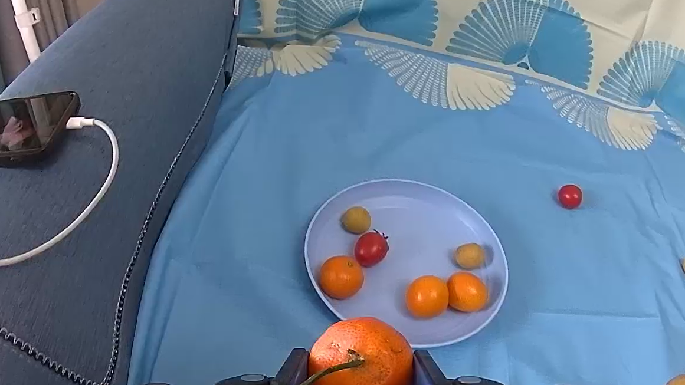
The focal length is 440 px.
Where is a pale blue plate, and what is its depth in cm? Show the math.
Pixel: (469, 213)
Endpoints: (310, 220), (503, 299)
Span in the image = √((503 - 310)² + (299 - 220)²) = 209 px
Actual span ≈ 19.8 cm
Depth = focal length · actual span / span in the image = 440 · 19.8 / 209 = 41.7 cm
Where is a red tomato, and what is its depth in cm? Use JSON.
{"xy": [569, 196], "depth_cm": 50.2}
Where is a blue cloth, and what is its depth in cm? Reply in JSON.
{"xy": [582, 308], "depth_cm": 42.3}
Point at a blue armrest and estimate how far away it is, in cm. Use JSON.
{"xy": [51, 225], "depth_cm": 24.1}
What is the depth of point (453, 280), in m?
0.392
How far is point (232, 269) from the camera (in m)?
0.389
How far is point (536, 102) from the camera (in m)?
0.638
